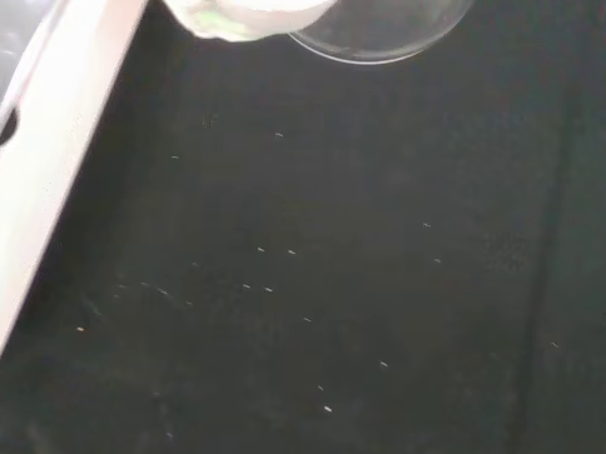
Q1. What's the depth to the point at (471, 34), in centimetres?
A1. It's 44.4 centimetres away.

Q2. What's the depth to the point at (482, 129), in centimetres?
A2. It's 42.4 centimetres away.

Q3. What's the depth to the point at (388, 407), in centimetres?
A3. It's 36.8 centimetres away.

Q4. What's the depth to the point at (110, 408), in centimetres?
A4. It's 36.2 centimetres away.

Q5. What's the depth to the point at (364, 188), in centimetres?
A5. It's 40.9 centimetres away.

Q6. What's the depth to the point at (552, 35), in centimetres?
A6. It's 44.6 centimetres away.

